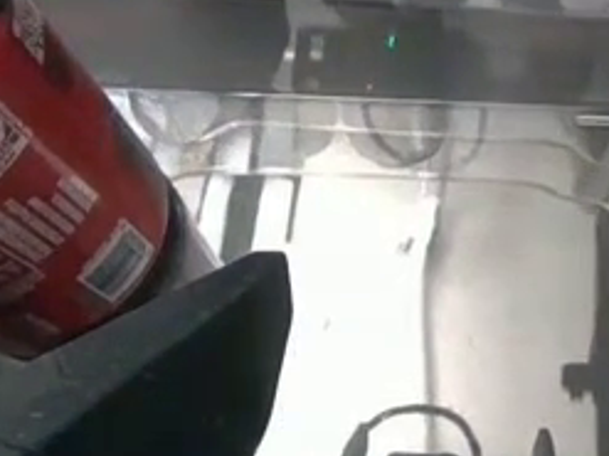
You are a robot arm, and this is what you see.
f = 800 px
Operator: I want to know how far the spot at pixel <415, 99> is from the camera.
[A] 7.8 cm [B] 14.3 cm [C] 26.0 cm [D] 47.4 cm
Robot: C
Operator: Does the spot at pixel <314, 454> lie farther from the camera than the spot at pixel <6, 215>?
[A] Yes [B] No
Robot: A
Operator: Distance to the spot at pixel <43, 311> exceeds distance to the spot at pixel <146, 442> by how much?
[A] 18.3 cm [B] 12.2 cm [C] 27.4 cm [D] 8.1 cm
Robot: B
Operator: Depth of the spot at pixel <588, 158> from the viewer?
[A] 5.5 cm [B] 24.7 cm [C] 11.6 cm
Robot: B
